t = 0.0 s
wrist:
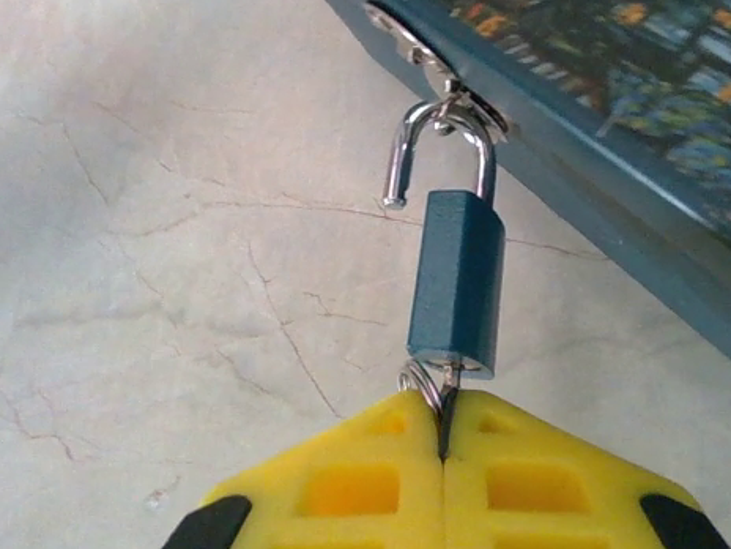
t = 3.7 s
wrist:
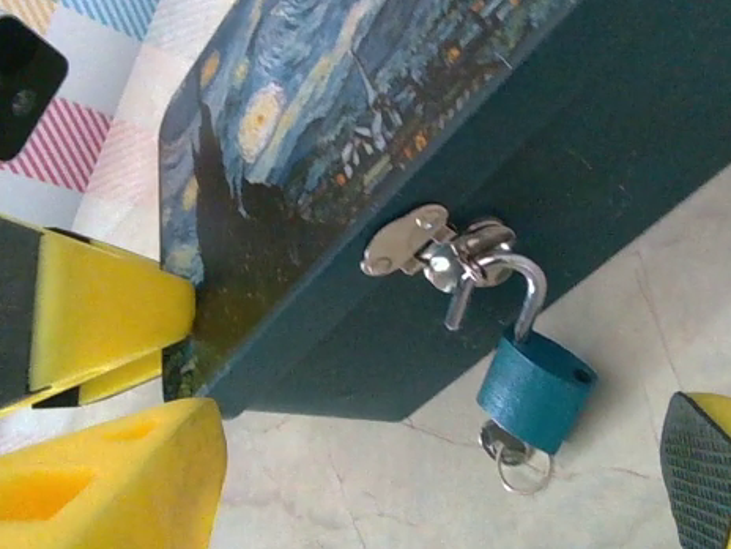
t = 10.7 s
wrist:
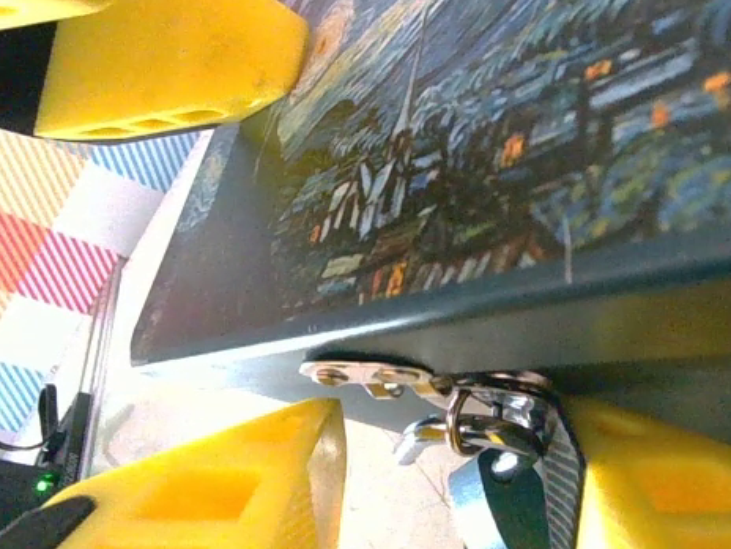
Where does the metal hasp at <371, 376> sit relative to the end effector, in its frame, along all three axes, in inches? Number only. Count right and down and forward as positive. (-0.4, -0.7, -0.3)
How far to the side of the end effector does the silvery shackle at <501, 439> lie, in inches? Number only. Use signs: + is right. +0.3
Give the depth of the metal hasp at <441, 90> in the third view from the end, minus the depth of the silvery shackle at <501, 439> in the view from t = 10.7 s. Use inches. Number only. 0.9
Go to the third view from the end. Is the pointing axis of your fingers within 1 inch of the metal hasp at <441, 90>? nope
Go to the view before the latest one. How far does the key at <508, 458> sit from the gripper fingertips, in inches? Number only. 3.2
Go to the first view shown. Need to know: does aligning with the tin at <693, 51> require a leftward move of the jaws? nope
